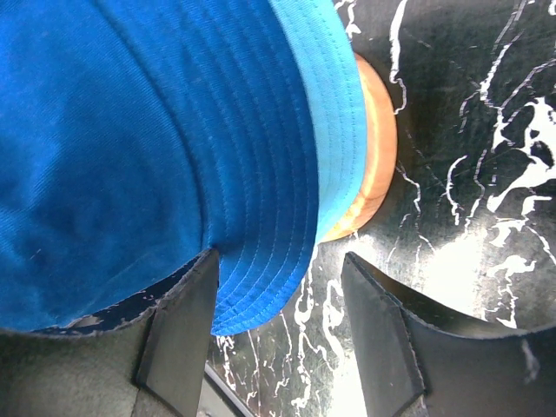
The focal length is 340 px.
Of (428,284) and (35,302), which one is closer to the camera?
(35,302)

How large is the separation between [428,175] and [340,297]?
12.8cm

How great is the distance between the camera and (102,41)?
106mm

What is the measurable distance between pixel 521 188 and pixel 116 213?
191mm

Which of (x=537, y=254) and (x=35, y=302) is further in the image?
(x=537, y=254)

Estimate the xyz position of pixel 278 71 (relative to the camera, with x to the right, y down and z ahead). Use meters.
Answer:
(-0.001, -0.049, 0.118)

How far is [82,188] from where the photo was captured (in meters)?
0.12

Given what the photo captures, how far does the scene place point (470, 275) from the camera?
19.8 cm

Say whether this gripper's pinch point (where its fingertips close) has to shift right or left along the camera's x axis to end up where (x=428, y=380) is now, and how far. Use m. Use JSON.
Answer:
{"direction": "right", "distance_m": 0.029}

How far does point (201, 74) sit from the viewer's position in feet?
0.37

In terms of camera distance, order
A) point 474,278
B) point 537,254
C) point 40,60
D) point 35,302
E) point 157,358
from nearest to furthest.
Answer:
1. point 157,358
2. point 40,60
3. point 35,302
4. point 537,254
5. point 474,278

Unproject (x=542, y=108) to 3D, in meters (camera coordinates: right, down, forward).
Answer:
(0.124, -0.050, 0.160)

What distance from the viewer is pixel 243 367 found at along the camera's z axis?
447 millimetres

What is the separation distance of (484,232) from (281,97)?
14.2cm

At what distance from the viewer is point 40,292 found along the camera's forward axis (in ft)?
0.43

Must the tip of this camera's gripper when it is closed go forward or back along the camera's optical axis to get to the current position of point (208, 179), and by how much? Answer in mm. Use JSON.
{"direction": "back", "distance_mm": 19}

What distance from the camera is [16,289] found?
5.00 inches

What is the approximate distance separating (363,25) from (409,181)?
0.365 feet

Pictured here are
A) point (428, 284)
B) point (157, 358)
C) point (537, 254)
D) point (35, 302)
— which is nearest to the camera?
point (157, 358)

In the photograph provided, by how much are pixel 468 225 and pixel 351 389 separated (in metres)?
0.18

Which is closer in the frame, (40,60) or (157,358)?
(157,358)

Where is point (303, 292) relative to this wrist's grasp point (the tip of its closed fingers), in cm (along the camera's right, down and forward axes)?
(2.3, 5.7, 17.6)

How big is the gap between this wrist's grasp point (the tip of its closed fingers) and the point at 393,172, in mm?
121

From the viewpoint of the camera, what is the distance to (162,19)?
0.343ft

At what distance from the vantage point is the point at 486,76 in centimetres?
17.7

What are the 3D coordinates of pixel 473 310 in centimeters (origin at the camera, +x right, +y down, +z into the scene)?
(11.5, 5.9, 20.2)

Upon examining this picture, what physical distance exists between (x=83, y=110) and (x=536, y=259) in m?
0.21
